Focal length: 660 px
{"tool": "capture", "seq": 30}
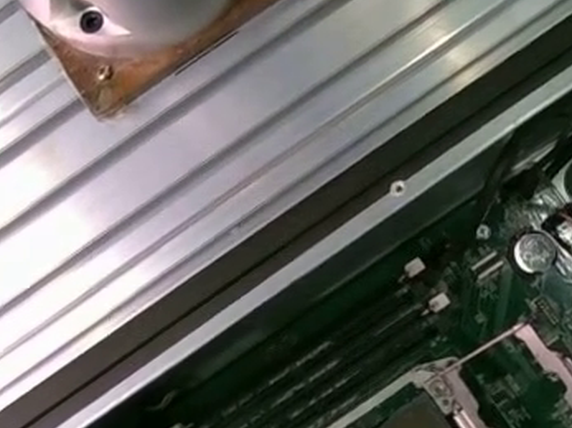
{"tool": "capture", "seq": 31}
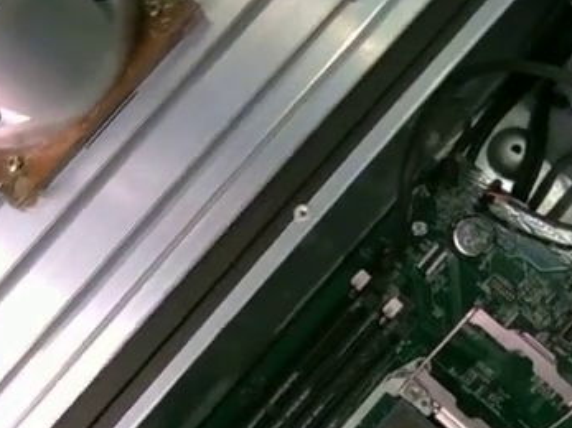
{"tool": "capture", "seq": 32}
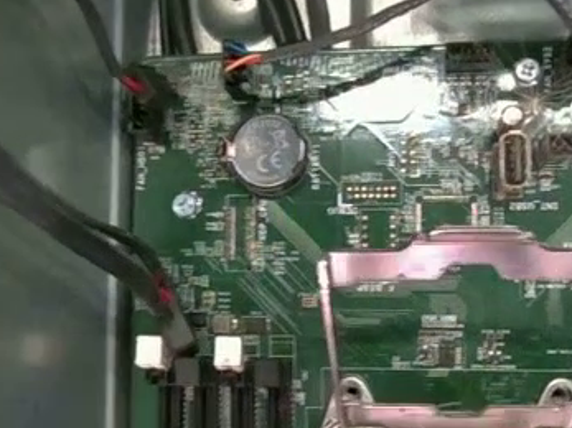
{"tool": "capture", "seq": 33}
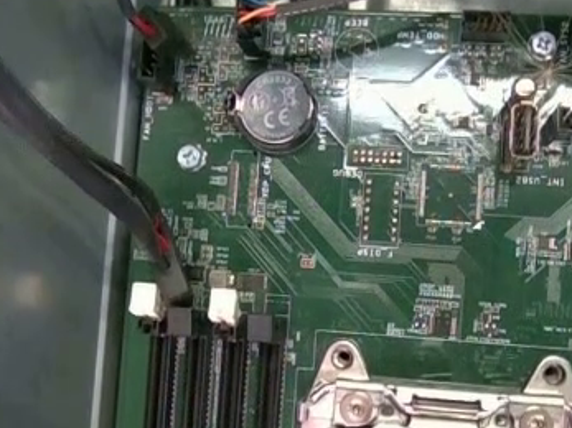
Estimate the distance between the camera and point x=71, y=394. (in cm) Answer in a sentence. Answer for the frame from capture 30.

It's 19.3 cm away.

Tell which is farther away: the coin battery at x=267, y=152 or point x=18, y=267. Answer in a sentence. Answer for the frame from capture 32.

The more distant is the coin battery at x=267, y=152.

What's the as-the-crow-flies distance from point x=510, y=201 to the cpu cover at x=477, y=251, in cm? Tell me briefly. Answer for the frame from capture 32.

5.4 cm or so.

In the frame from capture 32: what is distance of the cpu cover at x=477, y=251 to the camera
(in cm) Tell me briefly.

Depth: 12.5 cm.

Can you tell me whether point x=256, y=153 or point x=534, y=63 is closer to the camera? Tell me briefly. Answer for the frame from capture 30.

point x=534, y=63

